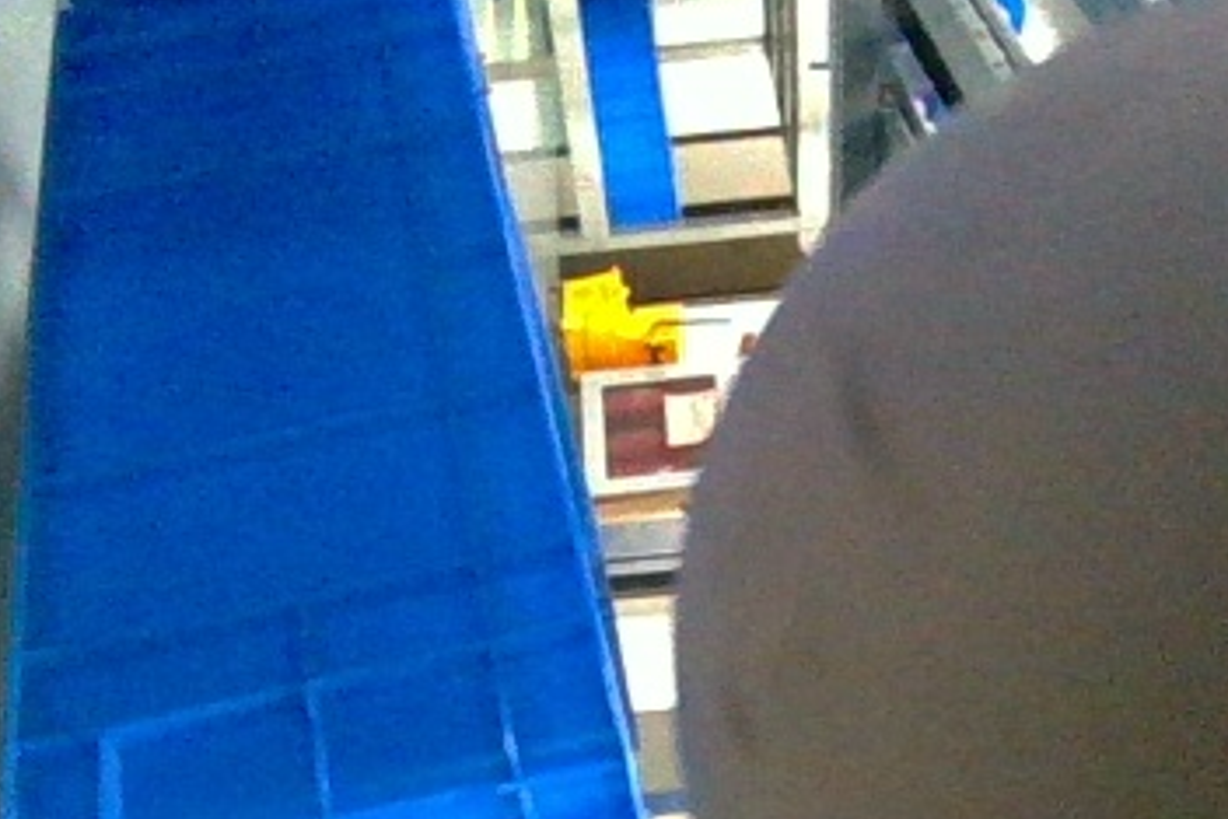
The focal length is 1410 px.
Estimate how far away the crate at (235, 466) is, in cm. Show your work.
Actual size ≈ 15.3 cm
Endpoints: (22, 505), (559, 408)
Apparent size = √((559 − 22)² + (505 − 408)²) = 546 px
Distance = focal length × actual size ÷ apparent size = 1410 × 15.3 ÷ 546 = 39.5 cm
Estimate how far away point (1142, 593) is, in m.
0.052
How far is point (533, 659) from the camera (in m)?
0.365
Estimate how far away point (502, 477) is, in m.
0.405
